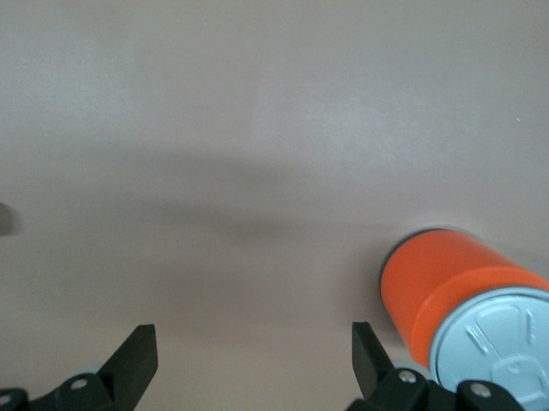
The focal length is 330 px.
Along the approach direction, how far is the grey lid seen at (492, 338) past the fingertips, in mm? 163 mm
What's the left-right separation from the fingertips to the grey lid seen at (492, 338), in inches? right 9.3 in
